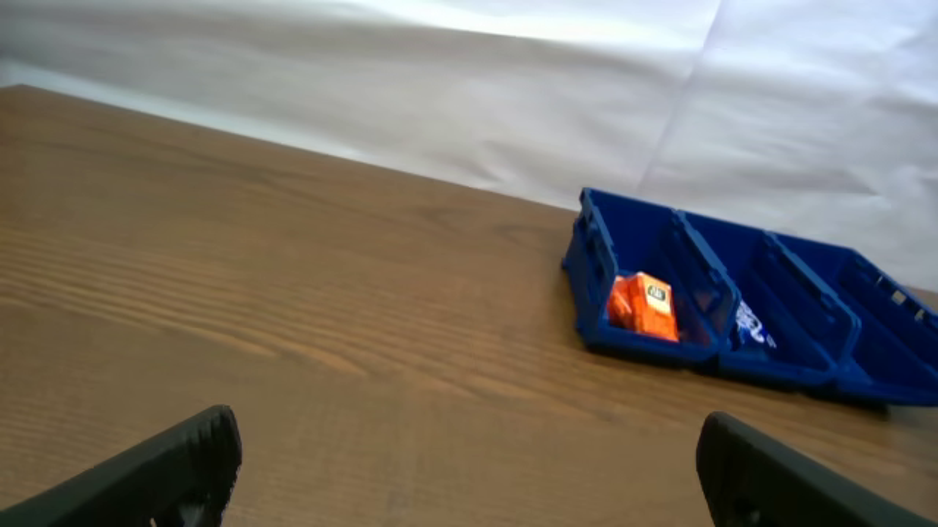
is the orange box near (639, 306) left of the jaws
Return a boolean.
false

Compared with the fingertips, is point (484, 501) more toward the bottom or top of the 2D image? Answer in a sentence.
Point (484, 501) is nearer the bottom of the 2D image than the fingertips.

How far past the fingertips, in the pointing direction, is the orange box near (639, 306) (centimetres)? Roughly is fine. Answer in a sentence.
Only counting the approach direction, the orange box near (639, 306) is forward of the fingertip plane by 27 centimetres.

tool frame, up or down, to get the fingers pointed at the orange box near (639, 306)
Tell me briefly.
Go down.

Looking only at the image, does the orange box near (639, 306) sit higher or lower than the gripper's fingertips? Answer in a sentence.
The orange box near (639, 306) is higher in the image.

